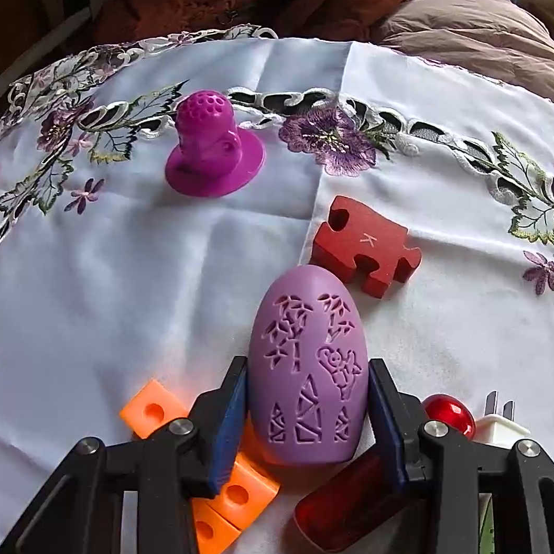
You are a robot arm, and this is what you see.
Query: Estimate the camera's range to the lilac egg @ (307, 354). [cm]
Result: 9.9 centimetres
Query: Tell me if the lilac egg @ (307, 354) is wider than 2.4 centimetres.
Result: yes
Query: How long would a straight line from the lilac egg @ (307, 354) to the embroidered white cloth @ (552, 292) be? [cm]
Result: 14.3 centimetres
